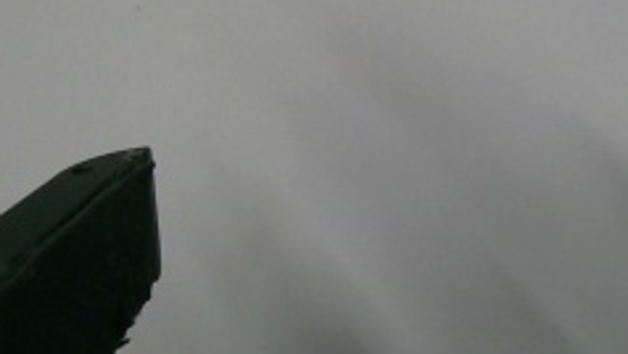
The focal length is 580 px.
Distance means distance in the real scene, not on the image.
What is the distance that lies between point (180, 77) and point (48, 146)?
0.038 metres

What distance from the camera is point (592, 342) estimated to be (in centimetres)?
12.2

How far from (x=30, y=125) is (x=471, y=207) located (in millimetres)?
119

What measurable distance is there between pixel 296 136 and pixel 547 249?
0.225 ft

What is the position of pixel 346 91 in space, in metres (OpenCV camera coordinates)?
(0.009, -0.024, 0.157)

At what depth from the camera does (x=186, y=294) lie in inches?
5.42

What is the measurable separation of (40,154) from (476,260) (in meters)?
0.115

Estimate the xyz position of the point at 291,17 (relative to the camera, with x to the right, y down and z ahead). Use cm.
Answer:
(-0.7, -4.8, 17.1)

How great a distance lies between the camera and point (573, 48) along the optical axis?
15.5cm

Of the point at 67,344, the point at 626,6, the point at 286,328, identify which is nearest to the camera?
the point at 67,344

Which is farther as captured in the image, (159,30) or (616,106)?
(159,30)

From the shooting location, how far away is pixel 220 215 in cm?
14.5

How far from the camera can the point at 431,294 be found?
0.131 meters

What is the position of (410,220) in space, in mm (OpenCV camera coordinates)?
(24, 10, 139)

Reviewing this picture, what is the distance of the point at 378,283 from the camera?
133 mm

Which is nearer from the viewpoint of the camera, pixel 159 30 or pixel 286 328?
pixel 286 328

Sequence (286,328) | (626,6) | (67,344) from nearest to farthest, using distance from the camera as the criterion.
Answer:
(67,344)
(286,328)
(626,6)

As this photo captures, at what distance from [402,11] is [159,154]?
0.263 feet

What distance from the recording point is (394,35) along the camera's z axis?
0.163 metres

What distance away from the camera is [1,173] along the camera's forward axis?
0.157 metres

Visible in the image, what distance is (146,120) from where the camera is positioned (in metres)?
0.160

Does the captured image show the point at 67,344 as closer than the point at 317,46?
Yes

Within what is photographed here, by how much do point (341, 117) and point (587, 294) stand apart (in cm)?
7.4
